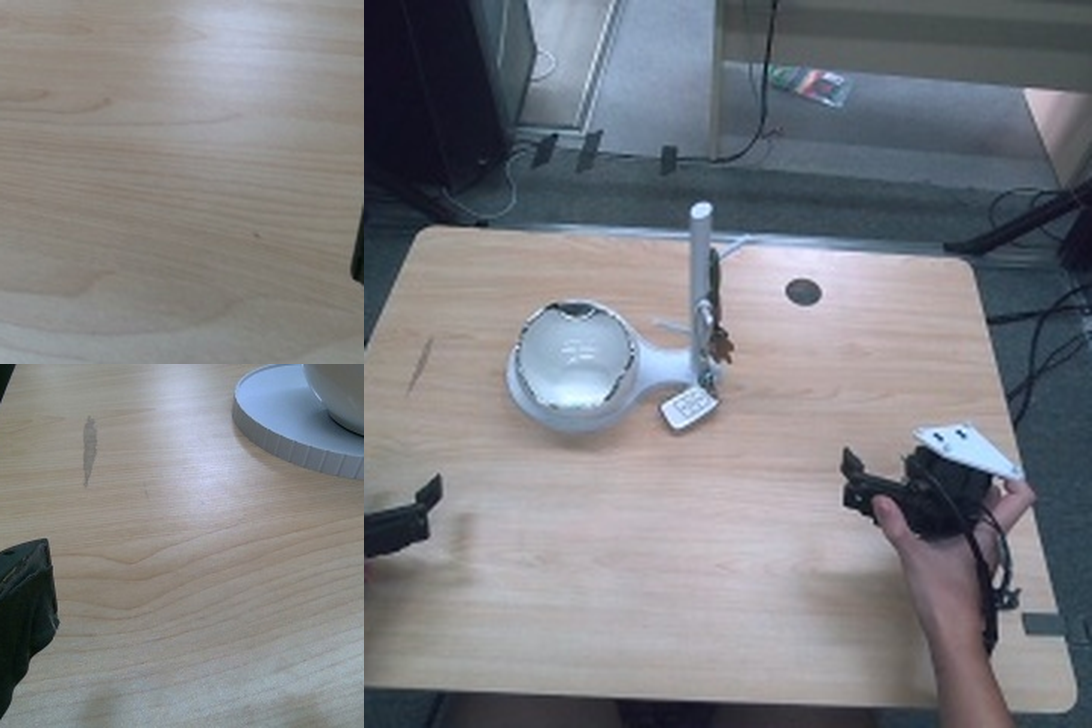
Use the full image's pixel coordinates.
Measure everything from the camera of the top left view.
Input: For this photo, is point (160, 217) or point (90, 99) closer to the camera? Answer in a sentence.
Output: Comparing point (160, 217) and point (90, 99), the smaller distance from the camera belongs to point (160, 217).
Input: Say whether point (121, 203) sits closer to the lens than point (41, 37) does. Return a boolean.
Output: True
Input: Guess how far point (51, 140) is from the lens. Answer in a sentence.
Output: The camera is separated from point (51, 140) by 9.2 inches.
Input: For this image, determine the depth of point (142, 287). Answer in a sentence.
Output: Seen from the camera, point (142, 287) lies at a depth of 7.7 inches.
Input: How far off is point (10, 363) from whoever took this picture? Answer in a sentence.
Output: Point (10, 363) sits 6.7 inches from the camera.
